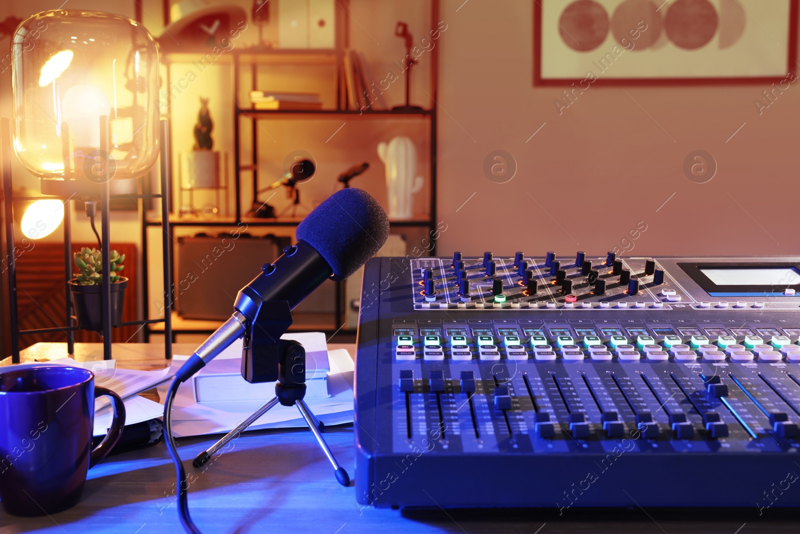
(1) Now find how far the microphone @ [305, 264] is from the microphone tripod stand @ [272, 369].
Solution: 8.8 cm
(2) Report the depth value at the black plant pot.
Solution: 131.2 cm
(3) depth from camera for the microphone tripod stand @ [272, 369]
Solution: 77.8 cm
(4) Range to the book @ [243, 391]?
Solution: 91.8 cm
(5) Please give distance of the blue foam windscreen @ [346, 229] from the book @ [243, 391].
Solution: 21.7 cm
(6) Camera-to-blue foam windscreen range?
Solution: 79.6 cm
(7) Using depth, how far is the surface at [317, 253] from the black plant pot @ [94, 304]?
Solution: 62.5 cm
